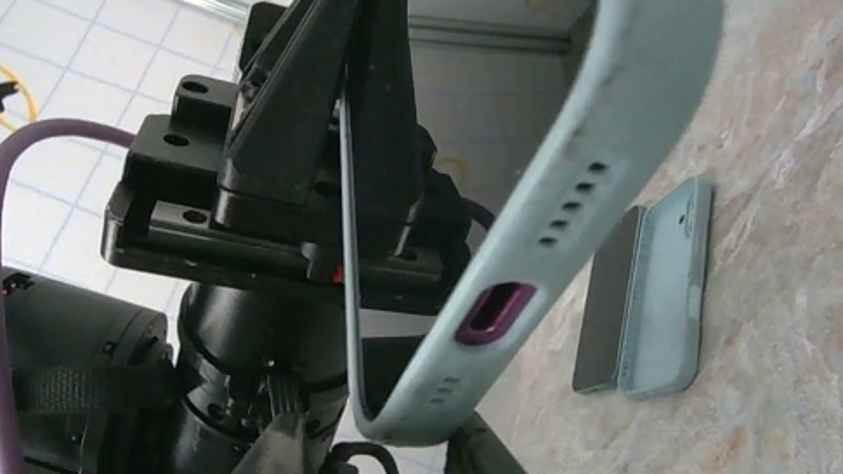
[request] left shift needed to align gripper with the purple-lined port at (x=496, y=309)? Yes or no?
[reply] no
